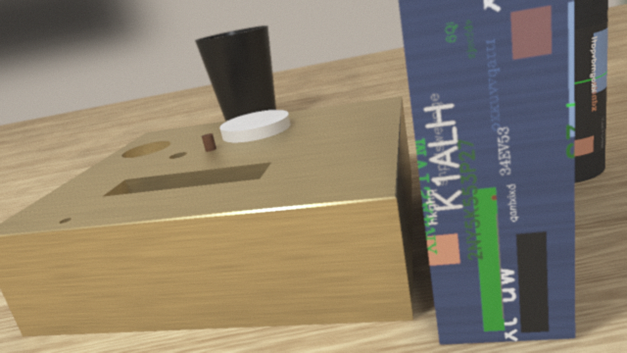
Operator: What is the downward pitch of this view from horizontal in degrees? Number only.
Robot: 20
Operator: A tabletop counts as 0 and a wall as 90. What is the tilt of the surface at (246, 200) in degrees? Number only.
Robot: 0
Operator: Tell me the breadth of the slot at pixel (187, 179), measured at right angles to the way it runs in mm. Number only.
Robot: 22
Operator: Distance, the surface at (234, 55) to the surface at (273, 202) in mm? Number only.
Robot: 322
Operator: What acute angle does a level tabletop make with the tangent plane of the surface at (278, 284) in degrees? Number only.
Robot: 90
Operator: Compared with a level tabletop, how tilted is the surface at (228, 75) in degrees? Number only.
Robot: 84
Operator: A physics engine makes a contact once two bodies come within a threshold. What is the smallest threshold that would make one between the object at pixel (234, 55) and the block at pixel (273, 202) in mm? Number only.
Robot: 148
